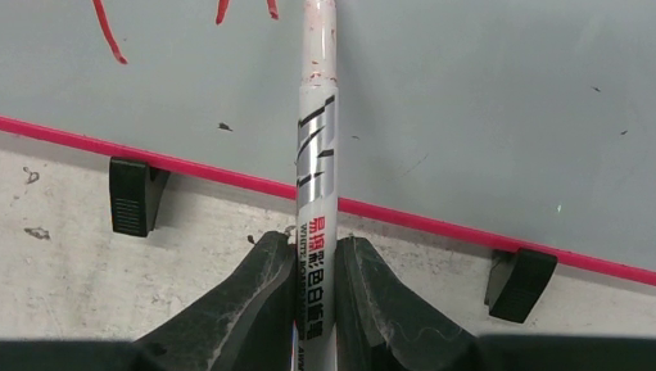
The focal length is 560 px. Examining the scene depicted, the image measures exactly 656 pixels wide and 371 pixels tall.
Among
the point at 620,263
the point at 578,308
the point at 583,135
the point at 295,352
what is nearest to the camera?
the point at 295,352

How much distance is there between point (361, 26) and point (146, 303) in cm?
13.8

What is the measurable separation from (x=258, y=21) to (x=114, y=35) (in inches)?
1.77

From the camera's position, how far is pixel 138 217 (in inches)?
7.82

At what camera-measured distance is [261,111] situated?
173 millimetres

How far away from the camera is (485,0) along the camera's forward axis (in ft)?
0.458

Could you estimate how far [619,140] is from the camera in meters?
0.158

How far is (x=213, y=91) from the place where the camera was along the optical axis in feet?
0.563

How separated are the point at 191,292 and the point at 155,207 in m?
0.036

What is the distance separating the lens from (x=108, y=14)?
160mm

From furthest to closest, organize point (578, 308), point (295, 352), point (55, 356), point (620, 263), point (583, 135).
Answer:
1. point (578, 308)
2. point (620, 263)
3. point (583, 135)
4. point (295, 352)
5. point (55, 356)

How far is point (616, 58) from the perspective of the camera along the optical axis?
0.143 m

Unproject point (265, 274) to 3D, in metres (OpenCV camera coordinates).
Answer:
(-0.012, 0.017, 0.108)

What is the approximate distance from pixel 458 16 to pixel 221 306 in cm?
9.7

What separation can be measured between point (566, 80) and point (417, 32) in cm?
4.2

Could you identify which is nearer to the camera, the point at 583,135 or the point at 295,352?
the point at 295,352

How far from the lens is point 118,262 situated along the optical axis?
0.725 feet

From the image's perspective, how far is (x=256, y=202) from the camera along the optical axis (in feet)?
0.734

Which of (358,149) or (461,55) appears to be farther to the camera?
(358,149)

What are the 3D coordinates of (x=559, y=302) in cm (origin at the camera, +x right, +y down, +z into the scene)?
(9.0, 4.5, 21.6)

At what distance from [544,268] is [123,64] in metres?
0.151

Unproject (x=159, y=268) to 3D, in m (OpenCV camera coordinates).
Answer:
(-0.066, 0.033, 0.220)

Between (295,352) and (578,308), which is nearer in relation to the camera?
(295,352)
